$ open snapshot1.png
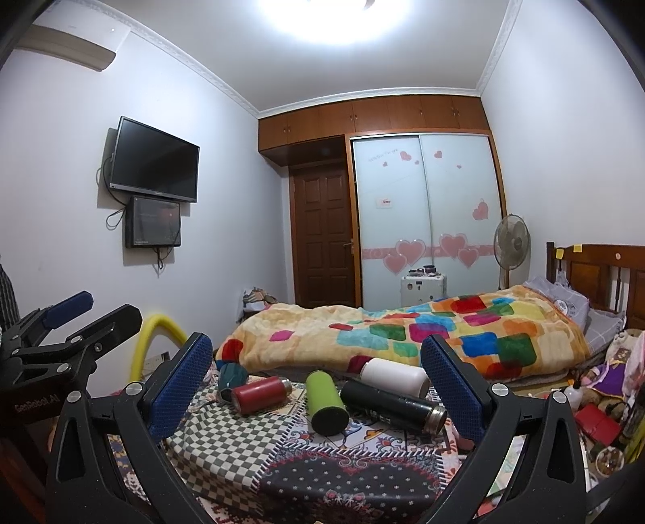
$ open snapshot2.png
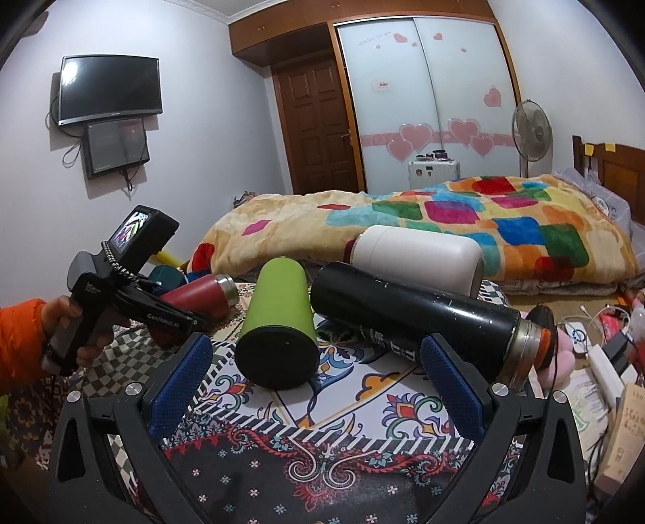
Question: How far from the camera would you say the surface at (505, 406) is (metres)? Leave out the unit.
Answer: 0.05

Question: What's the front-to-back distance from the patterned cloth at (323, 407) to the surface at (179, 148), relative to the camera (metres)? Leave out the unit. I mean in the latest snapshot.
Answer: 1.22

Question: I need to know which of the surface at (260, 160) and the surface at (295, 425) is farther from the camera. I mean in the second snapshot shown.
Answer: surface at (260, 160)

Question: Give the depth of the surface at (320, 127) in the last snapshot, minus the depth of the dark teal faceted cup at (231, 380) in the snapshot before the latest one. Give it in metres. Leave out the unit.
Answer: 1.98

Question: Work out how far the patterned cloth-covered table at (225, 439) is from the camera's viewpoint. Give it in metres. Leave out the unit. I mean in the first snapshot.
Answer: 0.35

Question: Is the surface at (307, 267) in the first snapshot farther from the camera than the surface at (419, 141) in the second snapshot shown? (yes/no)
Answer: yes

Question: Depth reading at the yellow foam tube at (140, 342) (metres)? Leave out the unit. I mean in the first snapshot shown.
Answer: 1.13

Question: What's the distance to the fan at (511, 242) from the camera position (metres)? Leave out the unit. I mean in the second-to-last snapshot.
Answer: 1.46

